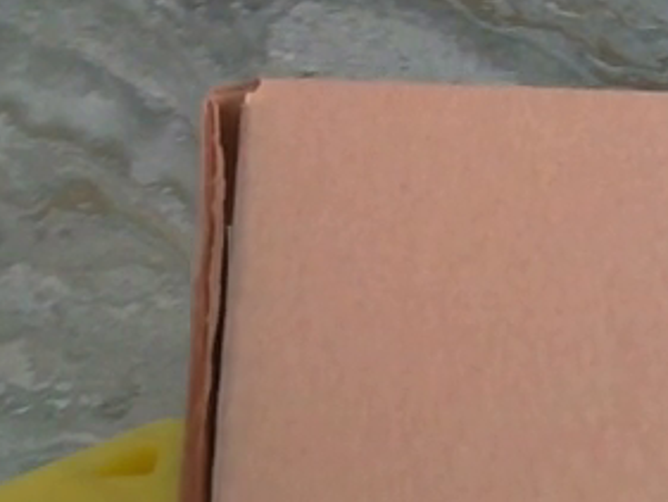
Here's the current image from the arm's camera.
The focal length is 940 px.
Please estimate how far the paper box located at (590,386) lies from the point at (70,146). Give it in m. Just the number.
0.136

Please estimate how far the point at (528,212) lies from the point at (203,15). Give it in m. Just the number.
0.151

Please estimate how far the point at (24,312) lies from the point at (77,210). Give it in m. Just the number.
0.022

Please estimate how far the point at (155,24) lies from the point at (443,151). Give it in m. Just the number.
0.142

